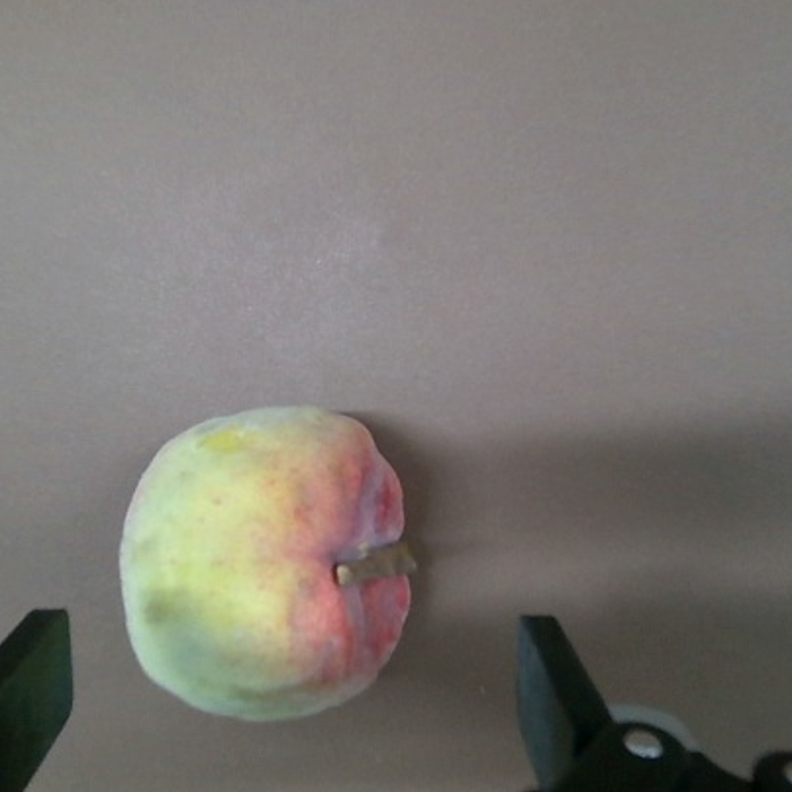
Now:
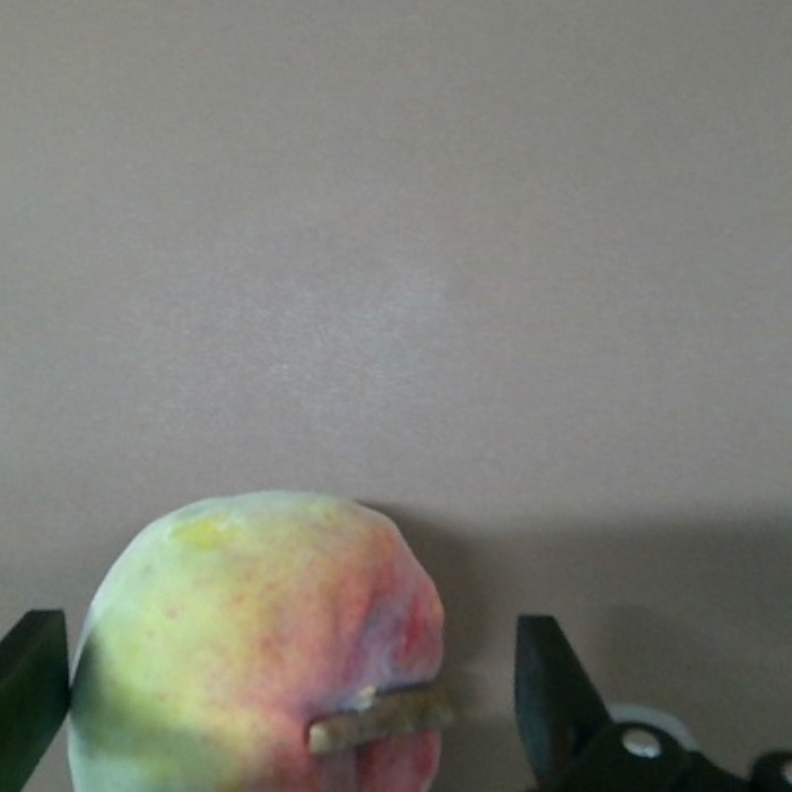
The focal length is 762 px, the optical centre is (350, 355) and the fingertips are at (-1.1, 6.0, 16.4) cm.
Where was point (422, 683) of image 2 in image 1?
[392, 542]
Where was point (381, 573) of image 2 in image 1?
[364, 457]
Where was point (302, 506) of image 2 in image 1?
[297, 414]
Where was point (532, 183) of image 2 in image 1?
[451, 140]
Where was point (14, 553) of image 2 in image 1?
[30, 479]
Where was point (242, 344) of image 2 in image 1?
[211, 290]
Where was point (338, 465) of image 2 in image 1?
[299, 389]
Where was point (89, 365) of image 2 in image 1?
[79, 316]
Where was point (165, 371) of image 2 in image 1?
[147, 317]
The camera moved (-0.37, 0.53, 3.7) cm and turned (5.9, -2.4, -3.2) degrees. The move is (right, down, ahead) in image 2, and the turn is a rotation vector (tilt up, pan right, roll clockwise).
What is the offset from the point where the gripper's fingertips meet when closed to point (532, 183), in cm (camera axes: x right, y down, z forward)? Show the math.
In image 1: (451, 140)
Lens distortion: small
Without the rotation = (451, 140) rotated by (-5.9, 2.4, 3.2) degrees = (491, 228)
Disparity in y = 228 - 183 = 45 px
Pixels from centre = 228 - 355 = -127 px
Depth = (focal length * move down - pixels from centre * move ahead) / disparity = (762 * 0.53 - (-127) * 3.7) / 45 = (403.86 - (-469.9)) / 45 = 873.76 / 45 = 19.4 cm
Right of the camera = (x - centre x) * depth / focal length = (532 - 350) * 19.4 / 762 = 4.6 cm
Down from the camera = (y - centre y) * depth / focal length = (183 - 355) * 19.4 / 762 = -4.4 cm
Offset = (right, down, depth) - fingertips = (4.6, -4.4, 19.4) - (-1.1, 6.0, 16.4) = (5.7, -10.4, 3.0) cm
Would closing now pinch that exact spot? no
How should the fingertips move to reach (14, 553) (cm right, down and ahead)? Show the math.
In image 1: (30, 479)
Lens distortion: small
Without the rotation = (30, 479) rotated by (-5.9, 2.4, 3.2) degrees = (52, 541)
Disparity in x = 52 - 14 = 38 px
Pixels from centre = 52 - 350 = -298 px
Depth = (focal length * move right - pixels from centre * move ahead) / disparity = (762 * (-0.37) - (-298) * 3.7) / 38 = (-281.94 - (-1102.6)) / 38 = 820.66 / 38 = 21.6 cm
Right of the camera = (x - centre x) * depth / focal length = (14 - 350) * 21.6 / 762 = -9.5 cm
Down from the camera = (y - centre y) * depth / focal length = (553 - 355) * 21.6 / 762 = 5.6 cm
Offset = (right, down, depth) - fingertips = (-9.5, 5.6, 21.6) - (-1.1, 6.0, 16.4) = (-8.4, -0.4, 5.2) cm
Would closing now pinch that exact spot? no
